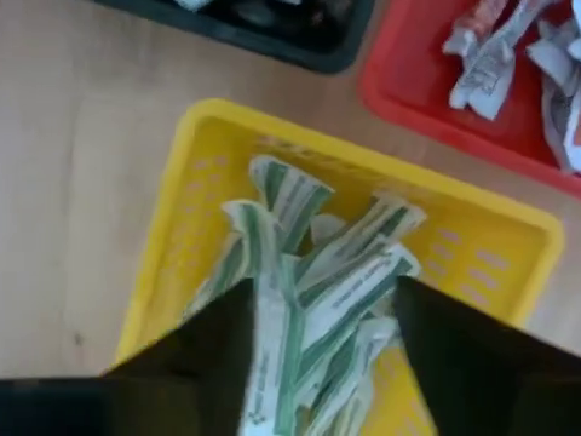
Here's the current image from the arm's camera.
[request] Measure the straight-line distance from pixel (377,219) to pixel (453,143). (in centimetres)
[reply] 4.4 cm
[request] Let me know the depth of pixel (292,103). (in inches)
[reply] 5.9 in
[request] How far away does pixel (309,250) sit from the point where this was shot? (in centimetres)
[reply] 14.8 cm
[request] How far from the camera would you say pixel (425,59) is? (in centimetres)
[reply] 14.7 cm
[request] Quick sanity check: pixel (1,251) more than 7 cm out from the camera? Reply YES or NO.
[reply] YES
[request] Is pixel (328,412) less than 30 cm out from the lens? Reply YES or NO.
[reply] YES
